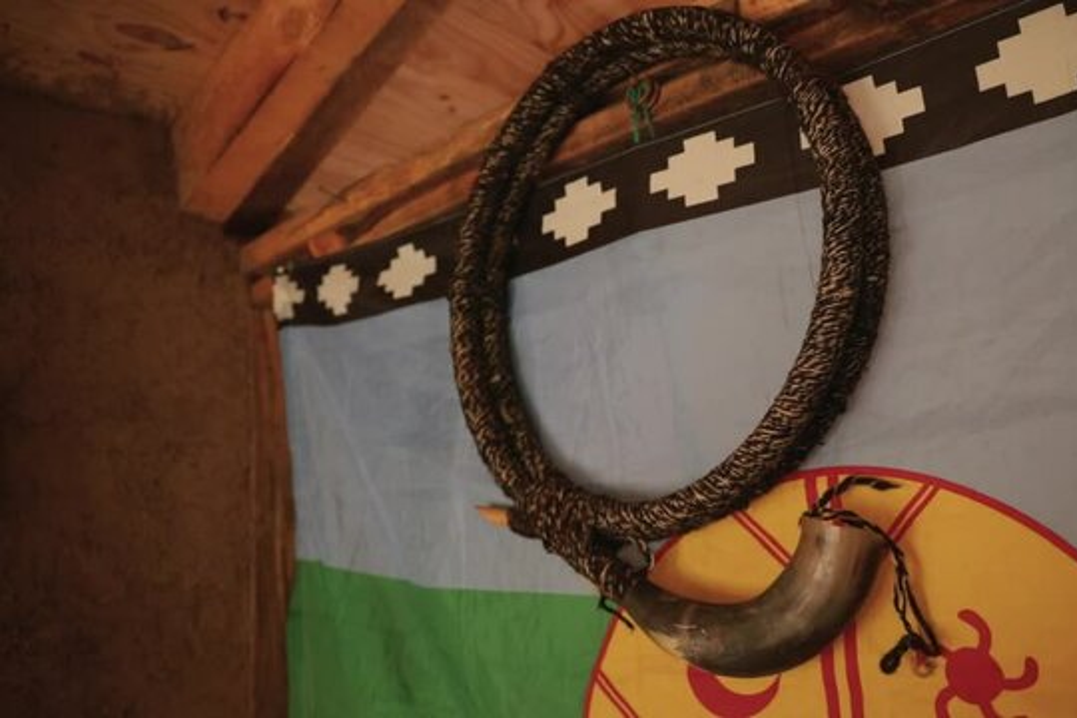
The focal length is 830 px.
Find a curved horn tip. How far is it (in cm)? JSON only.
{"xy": [772, 611], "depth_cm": 73.4}
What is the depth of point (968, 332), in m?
0.736
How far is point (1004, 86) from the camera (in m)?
0.732
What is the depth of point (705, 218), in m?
0.890
